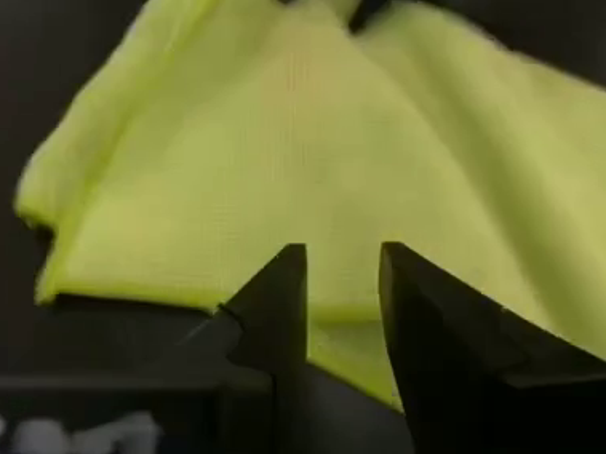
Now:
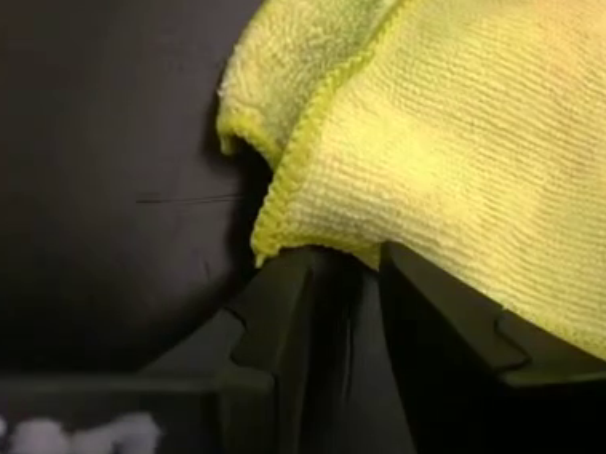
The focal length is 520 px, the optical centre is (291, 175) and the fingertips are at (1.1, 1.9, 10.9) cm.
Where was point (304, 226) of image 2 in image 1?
[76, 276]
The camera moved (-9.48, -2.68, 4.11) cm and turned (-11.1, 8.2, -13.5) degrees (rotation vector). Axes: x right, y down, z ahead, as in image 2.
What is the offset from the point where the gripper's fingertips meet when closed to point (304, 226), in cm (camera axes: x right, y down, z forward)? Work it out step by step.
Match in image 1: (76, 276)
Lens distortion: small
With the camera's turn undone = (76, 276) rotated by (11.1, -8.2, 13.5) degrees = (-21, 113)
Shift in x = -21 - 304 = -325 px
Pixels from centre = -21 - 291 = -312 px
Depth = (focal length * move right - pixels from centre * move ahead) / shift = (520 * (-9.48) - (-312) * 4.11) / (-325) = (-4929.6 - (-1282.32)) / (-325) = -3647.28 / (-325) = 11.2 cm
Right of the camera = (x - centre x) * depth / focal length = (304 - 291) * 11.2 / 520 = 0.3 cm
Down from the camera = (y - centre y) * depth / focal length = (226 - 175) * 11.2 / 520 = 1.1 cm
From the fingertips = (right, down, depth) - fingertips = (0.3, 1.1, 11.2) - (1.1, 1.9, 10.9) = (-0.8, -0.8, 0.3) cm
Would the fingertips close on that exact spot? maybe
